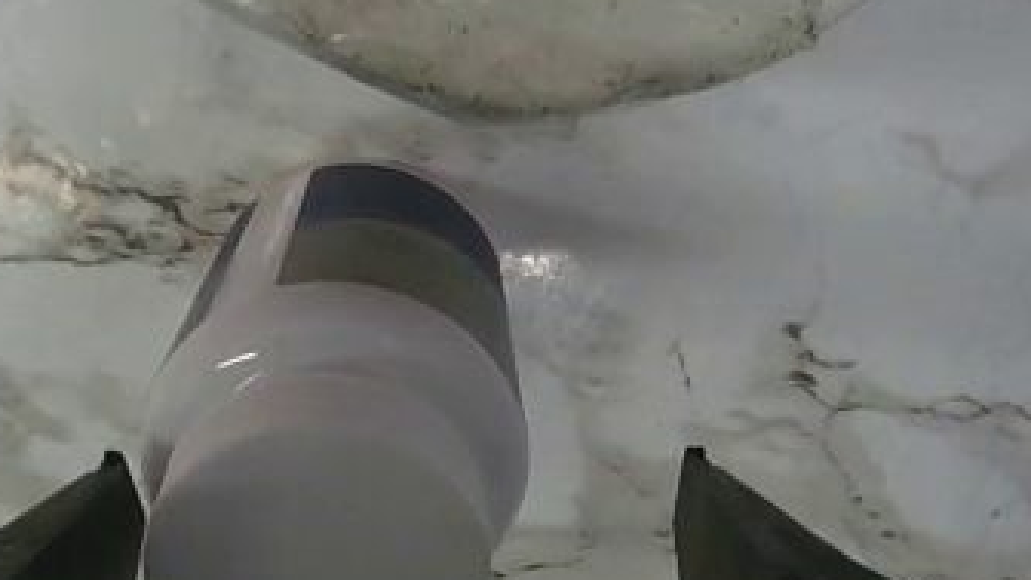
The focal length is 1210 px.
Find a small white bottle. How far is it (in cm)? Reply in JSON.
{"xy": [342, 464], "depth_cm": 12.9}
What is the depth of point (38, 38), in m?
0.20
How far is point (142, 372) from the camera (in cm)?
22.0
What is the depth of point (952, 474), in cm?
23.1
